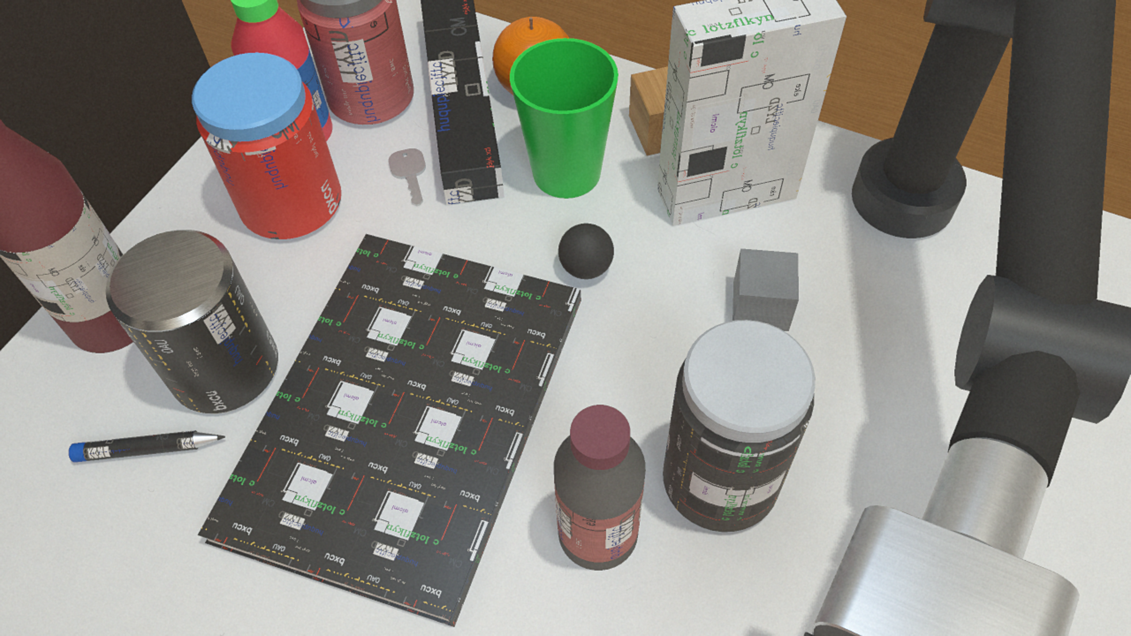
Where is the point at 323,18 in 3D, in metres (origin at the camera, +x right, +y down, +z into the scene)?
(-0.174, -0.215, 0.698)

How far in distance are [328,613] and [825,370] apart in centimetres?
35.3

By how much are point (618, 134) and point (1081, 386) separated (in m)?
0.427

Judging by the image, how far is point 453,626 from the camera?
56.3 centimetres

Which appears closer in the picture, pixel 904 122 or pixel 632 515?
pixel 632 515

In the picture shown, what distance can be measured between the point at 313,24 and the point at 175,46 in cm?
47.3

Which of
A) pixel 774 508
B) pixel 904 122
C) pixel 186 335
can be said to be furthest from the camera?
pixel 904 122

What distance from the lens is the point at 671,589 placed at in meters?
0.573

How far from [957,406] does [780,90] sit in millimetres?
237

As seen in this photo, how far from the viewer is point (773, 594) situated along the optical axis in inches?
22.45

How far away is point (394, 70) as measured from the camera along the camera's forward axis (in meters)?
0.750

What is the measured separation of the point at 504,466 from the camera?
0.603m

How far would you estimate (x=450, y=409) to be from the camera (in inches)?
24.63

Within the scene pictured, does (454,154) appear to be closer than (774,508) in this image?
No

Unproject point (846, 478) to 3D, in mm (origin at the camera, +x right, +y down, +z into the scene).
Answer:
(176, 101, 609)

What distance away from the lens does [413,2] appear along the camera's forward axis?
870 mm

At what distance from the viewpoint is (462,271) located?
2.251ft
